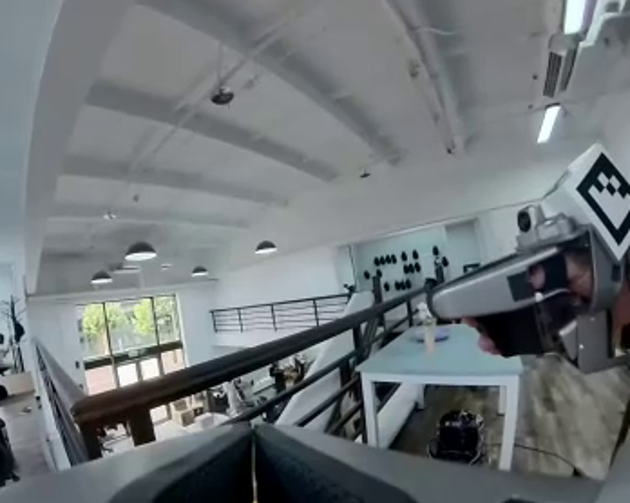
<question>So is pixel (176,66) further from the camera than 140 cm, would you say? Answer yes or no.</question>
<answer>yes</answer>
